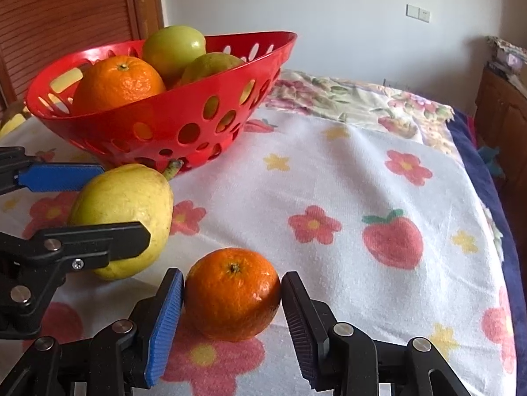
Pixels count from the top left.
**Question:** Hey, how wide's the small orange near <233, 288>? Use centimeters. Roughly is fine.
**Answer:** 4 centimeters

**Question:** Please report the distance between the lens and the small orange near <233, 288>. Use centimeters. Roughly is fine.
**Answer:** 10 centimeters

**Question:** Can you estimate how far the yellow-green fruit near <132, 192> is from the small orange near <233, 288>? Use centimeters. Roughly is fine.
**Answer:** 7 centimeters

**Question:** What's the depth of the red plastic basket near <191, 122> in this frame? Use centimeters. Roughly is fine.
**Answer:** 16 centimeters

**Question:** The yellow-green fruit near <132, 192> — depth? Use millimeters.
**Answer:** 136 millimeters

